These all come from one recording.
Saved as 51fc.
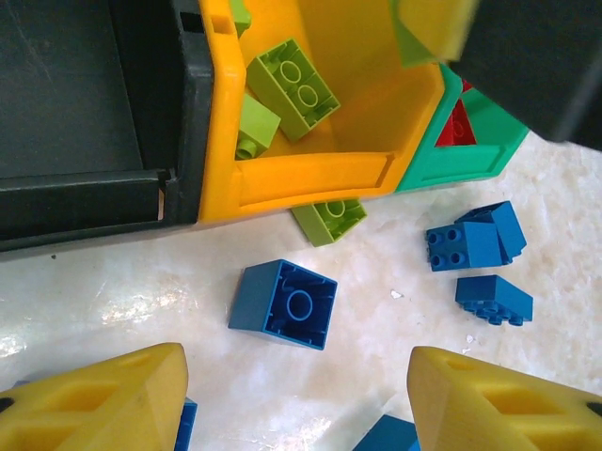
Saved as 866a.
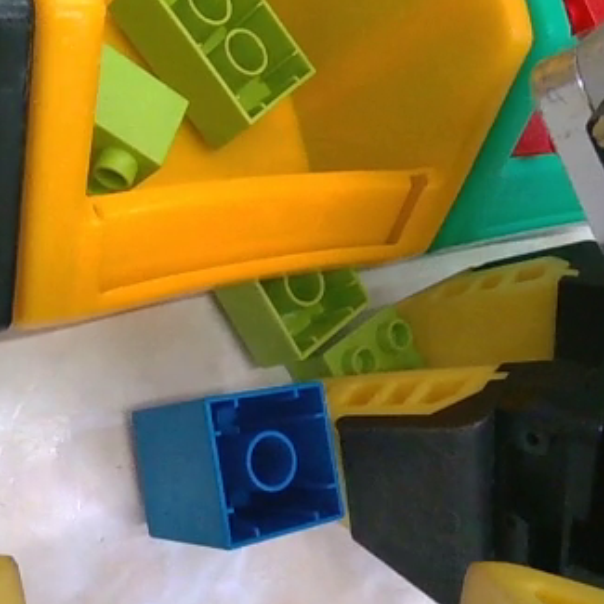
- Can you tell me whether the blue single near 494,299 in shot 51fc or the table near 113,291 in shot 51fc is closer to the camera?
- The table
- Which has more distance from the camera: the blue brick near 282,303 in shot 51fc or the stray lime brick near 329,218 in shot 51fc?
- The stray lime brick
